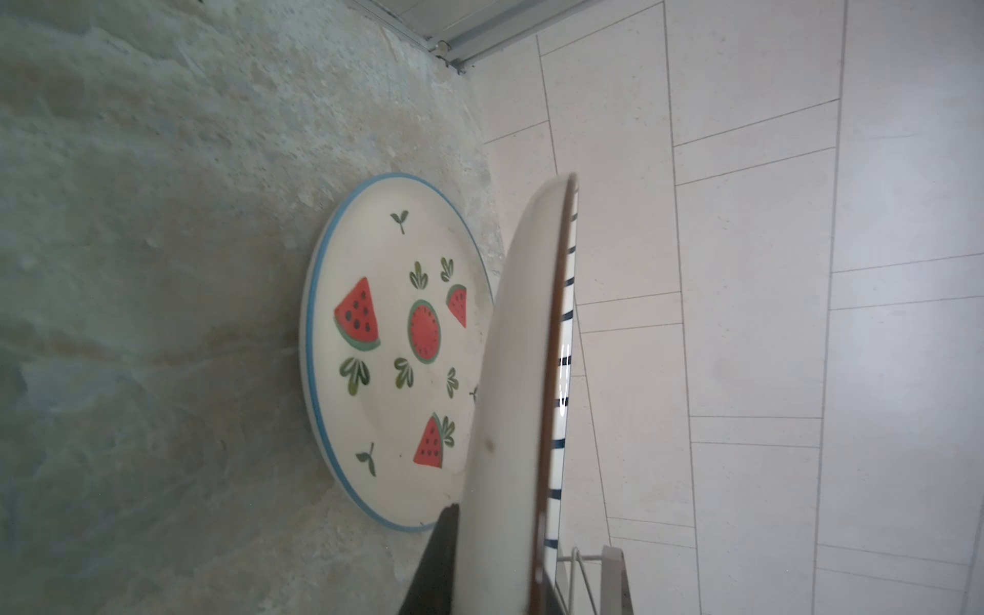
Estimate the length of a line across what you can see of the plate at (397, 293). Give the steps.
Physical size ~ 17.4 cm
Edges: (363, 510), (418, 177)
Size in pixels = sqrt((418 - 363)**2 + (510 - 177)**2) = 338 px
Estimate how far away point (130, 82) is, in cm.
11.3
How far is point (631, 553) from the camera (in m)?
0.558
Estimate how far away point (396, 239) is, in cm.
20.9
